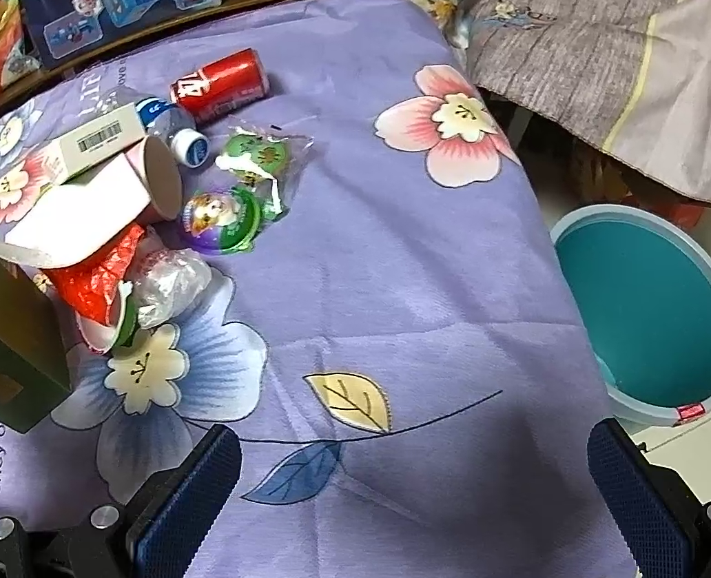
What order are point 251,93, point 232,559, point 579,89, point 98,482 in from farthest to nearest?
1. point 579,89
2. point 251,93
3. point 98,482
4. point 232,559

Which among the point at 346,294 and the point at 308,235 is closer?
the point at 346,294

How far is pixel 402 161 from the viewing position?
333 mm

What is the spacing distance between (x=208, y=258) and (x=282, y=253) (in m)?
0.058

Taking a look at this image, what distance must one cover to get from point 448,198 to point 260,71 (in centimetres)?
23.5

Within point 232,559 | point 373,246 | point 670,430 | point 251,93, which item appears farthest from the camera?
point 670,430

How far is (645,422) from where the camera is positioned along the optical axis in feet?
0.863

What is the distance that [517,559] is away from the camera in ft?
0.552

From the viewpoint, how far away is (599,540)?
16.8cm

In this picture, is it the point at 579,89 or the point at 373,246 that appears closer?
the point at 373,246

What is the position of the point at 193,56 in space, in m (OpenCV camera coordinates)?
(-0.230, -0.314, 0.485)

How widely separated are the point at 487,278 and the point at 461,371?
2.59 inches

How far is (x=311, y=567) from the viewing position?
0.571 feet

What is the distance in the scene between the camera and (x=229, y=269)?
28.8 cm

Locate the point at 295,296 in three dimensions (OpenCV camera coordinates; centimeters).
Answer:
(-3.8, 0.5, 26.8)

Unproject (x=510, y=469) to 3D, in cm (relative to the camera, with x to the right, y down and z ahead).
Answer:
(7.8, 9.4, 19.4)

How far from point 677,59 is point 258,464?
2.413 feet

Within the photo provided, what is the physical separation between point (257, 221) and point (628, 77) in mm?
562

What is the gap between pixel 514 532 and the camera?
176mm

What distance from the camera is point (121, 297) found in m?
0.241

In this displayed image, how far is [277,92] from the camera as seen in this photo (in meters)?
0.422

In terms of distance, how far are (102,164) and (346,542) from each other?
306mm

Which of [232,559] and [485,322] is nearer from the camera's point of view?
[232,559]
